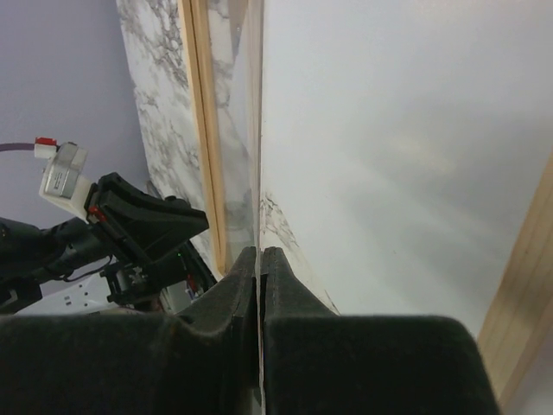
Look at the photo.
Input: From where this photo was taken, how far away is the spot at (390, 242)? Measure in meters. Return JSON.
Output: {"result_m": 0.191}
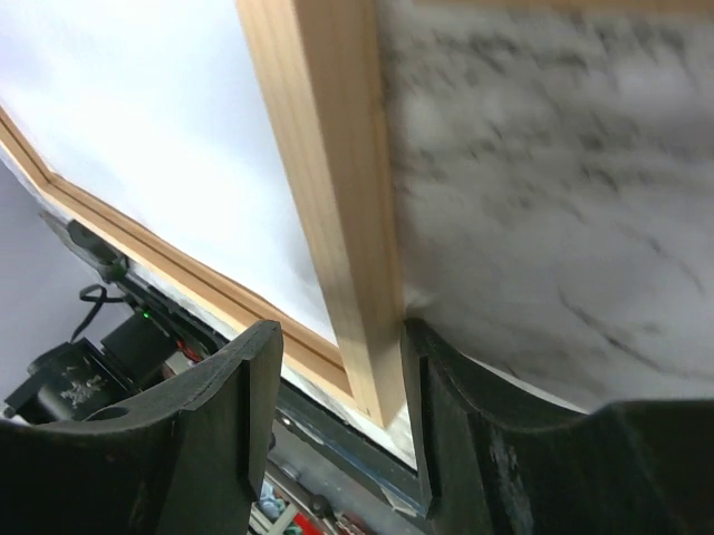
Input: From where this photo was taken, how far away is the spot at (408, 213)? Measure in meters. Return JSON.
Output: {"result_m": 0.114}
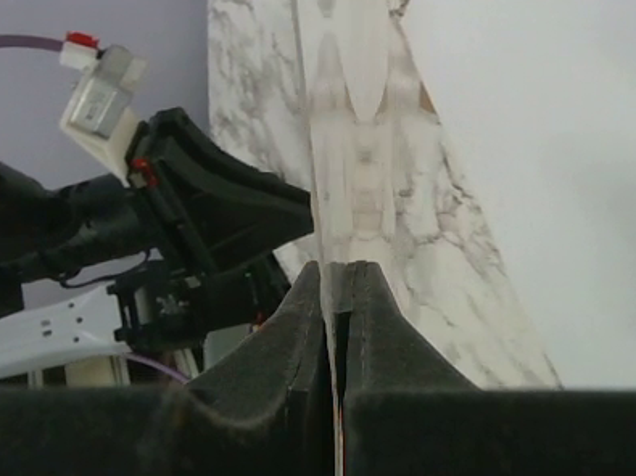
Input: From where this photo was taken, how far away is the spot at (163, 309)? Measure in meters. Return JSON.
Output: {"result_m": 0.643}
